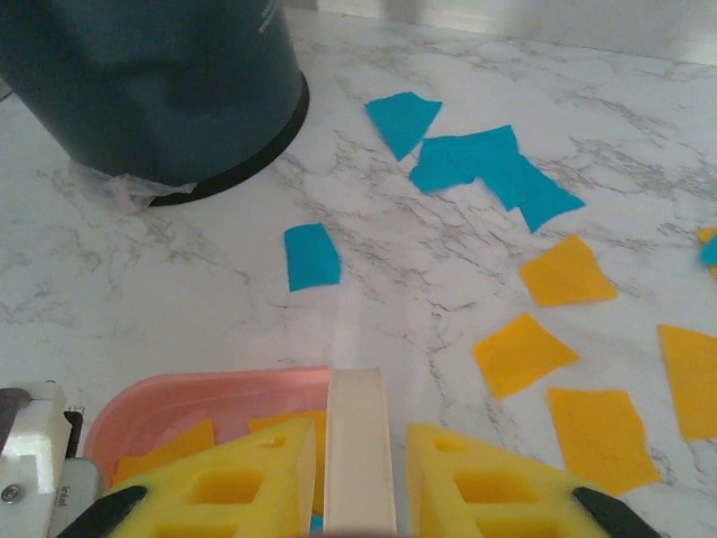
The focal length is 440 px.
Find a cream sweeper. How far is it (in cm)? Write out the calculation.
Location: (359, 432)
Edge pixels: (325, 451), (390, 451)
Apparent span = 390 - 325 = 65 px
Real span ≈ 1.3 cm
Depth = focal length * real span / apparent span = 440 * 1.3 / 65 = 8.8 cm
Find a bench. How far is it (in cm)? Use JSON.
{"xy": [203, 279], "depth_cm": 32.6}
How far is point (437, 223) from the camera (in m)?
0.327
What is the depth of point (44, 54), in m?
0.263
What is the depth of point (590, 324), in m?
0.270
